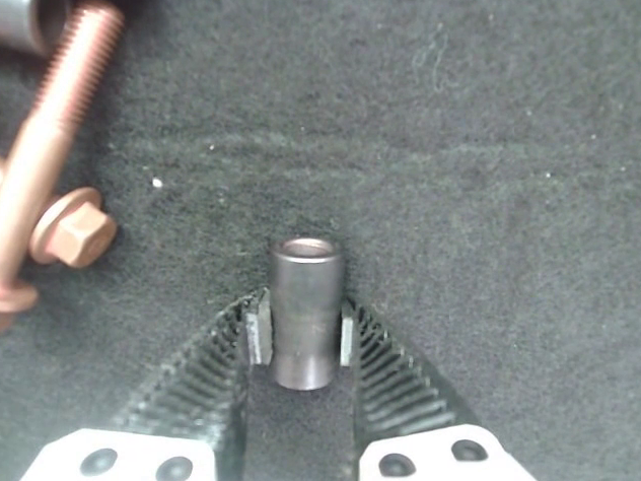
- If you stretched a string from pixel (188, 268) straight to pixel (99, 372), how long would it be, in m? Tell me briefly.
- A string stretched from pixel (188, 268) to pixel (99, 372) would measure 0.044 meters.
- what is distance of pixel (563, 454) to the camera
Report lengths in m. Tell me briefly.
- Pixel (563, 454) lies at roughly 0.132 meters from the camera.
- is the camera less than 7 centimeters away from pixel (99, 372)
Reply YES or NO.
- NO
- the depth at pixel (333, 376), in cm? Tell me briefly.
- Looking through the camera, pixel (333, 376) is about 11.9 centimeters away.
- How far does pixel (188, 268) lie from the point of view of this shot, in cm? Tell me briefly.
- Pixel (188, 268) lies at roughly 12.1 centimeters from the camera.
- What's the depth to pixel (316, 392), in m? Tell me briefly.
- The range from the camera to pixel (316, 392) is 0.132 meters.
